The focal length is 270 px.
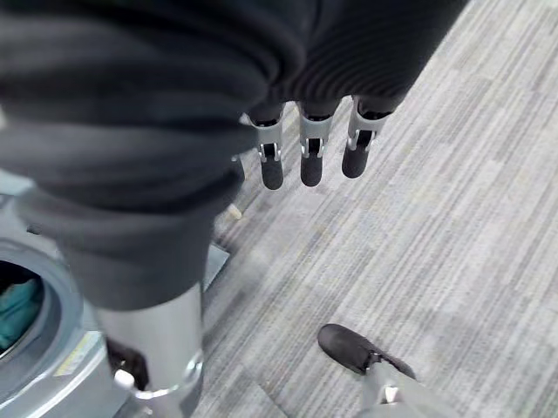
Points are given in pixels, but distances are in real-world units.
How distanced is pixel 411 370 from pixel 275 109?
58.9cm

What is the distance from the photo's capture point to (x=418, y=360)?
1.743 ft

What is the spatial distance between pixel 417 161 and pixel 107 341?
76.6 centimetres

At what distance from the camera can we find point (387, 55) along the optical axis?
71 mm

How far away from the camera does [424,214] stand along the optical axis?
63.3 centimetres

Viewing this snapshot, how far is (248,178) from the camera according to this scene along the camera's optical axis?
827 mm

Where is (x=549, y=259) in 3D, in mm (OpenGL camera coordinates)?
(558, -72, -535)

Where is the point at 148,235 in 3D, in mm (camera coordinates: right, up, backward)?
(-24, -3, -57)

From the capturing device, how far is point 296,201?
744 mm

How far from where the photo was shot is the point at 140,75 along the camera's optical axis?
0.046m

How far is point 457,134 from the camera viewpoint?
0.684m

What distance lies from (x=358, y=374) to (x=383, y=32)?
0.619 m

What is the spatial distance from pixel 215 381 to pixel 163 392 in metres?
0.640

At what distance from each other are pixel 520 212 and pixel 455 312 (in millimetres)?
260

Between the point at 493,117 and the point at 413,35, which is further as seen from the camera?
the point at 493,117

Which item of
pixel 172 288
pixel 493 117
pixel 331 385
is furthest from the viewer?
pixel 493 117

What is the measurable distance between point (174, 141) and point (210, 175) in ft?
0.036

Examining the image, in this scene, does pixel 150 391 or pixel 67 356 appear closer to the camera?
pixel 150 391

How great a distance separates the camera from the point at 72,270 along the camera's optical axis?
62 mm

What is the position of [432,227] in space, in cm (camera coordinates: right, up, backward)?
(37.3, -1.2, -61.6)

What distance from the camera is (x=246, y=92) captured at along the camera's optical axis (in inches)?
2.38

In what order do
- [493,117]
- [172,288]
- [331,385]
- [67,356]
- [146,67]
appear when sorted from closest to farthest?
[146,67] → [172,288] → [67,356] → [331,385] → [493,117]
